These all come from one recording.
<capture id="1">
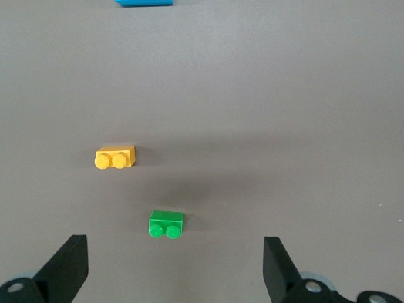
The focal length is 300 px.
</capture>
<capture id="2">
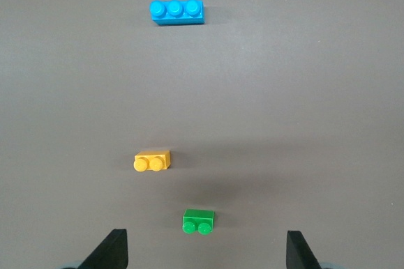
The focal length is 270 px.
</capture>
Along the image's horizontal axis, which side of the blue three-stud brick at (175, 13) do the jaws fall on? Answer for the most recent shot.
Right
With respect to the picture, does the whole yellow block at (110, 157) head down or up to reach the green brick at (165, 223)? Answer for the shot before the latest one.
Down
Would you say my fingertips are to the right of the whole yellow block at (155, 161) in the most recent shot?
Yes
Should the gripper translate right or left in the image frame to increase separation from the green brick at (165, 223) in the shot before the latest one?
Right
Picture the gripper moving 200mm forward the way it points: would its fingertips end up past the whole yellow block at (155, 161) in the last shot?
No
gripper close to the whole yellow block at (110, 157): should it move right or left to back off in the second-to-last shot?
Right
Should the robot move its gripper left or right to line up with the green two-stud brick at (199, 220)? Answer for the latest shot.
Left
